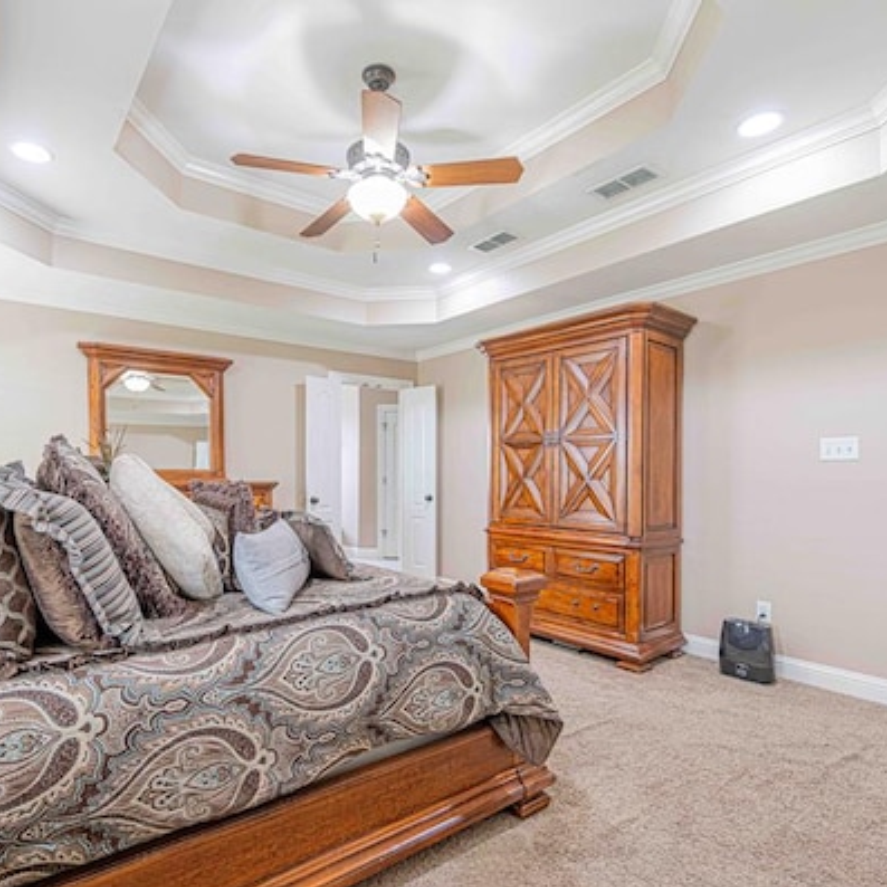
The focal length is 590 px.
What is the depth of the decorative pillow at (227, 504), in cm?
235.2
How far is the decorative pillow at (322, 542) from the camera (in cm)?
219.9
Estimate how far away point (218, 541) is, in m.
2.174
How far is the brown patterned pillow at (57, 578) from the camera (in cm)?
139.4
